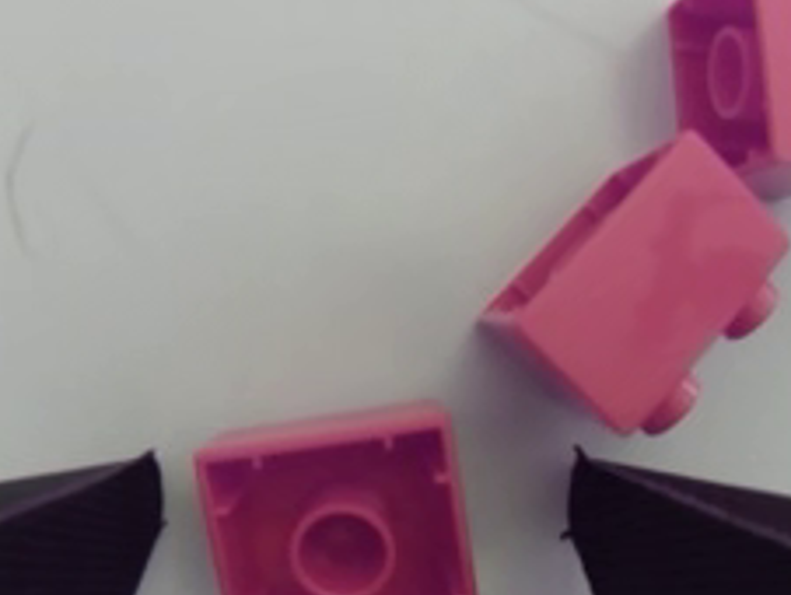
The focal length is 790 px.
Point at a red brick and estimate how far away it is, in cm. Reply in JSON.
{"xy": [348, 558], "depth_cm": 9.7}
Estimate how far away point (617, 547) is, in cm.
9.1
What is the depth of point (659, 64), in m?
0.117
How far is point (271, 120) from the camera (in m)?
0.118
